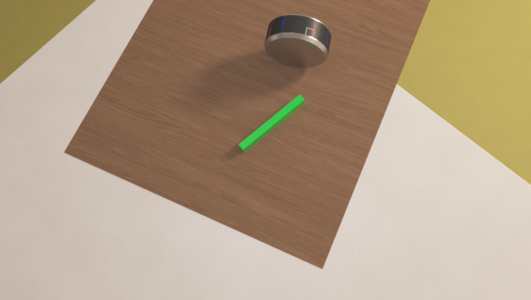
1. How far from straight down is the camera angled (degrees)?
17
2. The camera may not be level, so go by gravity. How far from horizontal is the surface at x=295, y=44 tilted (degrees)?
90
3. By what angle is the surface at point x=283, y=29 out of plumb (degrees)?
66
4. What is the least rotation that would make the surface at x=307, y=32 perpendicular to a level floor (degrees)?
72
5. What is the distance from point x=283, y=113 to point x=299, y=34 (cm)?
10.6
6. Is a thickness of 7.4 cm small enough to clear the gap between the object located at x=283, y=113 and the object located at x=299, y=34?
No
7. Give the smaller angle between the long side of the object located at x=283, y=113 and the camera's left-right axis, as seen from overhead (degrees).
40
